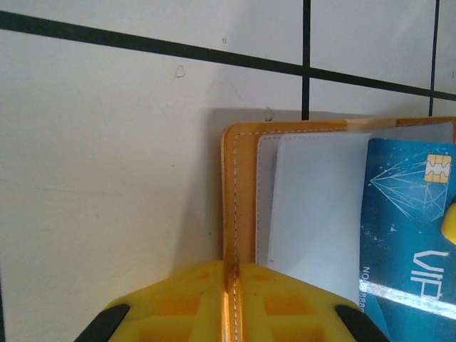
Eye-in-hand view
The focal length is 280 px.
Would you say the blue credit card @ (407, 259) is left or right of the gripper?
right

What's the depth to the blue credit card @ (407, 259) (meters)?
0.115

